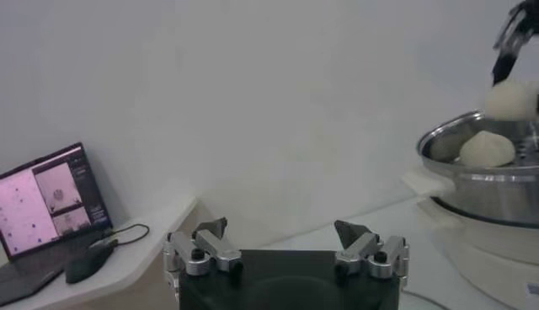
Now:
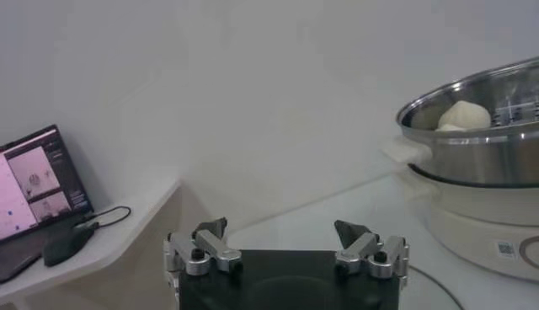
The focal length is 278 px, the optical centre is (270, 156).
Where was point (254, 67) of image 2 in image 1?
[273, 91]
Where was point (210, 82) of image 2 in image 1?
[229, 105]
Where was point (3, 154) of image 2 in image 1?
[31, 169]
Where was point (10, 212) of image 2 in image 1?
[34, 225]
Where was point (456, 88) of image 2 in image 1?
[478, 117]
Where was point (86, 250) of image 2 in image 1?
[106, 269]
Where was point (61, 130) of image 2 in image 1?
[85, 147]
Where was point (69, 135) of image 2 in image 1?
[93, 152]
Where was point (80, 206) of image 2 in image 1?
[100, 222]
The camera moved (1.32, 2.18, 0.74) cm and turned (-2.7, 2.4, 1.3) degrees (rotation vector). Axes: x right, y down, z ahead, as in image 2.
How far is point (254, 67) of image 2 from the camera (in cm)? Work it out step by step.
Same point in image 1: (273, 91)
Lens distortion: small
Without the rotation = (273, 91) rotated by (2.7, -2.4, -1.3) degrees = (260, 77)
Shift in y = 77 − 67 = 10 px
Pixels from centre = 77 − 156 = -79 px
Depth = (focal length × move down − pixels from centre × move ahead) ÷ shift = (278 × 2.18 − (-79) × 0.74) ÷ 10 = (606.04 − (-58.46)) ÷ 10 = 664.5 ÷ 10 = 66.5 cm
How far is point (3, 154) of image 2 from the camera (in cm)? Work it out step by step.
Same point in image 1: (31, 169)
Lens distortion: small
Without the rotation = (31, 169) rotated by (2.7, -2.4, -1.3) degrees = (11, 162)
Shift in x = 11 − 3 = 8 px, too small to triangulate
Estimated depth ≈ 71.6 cm
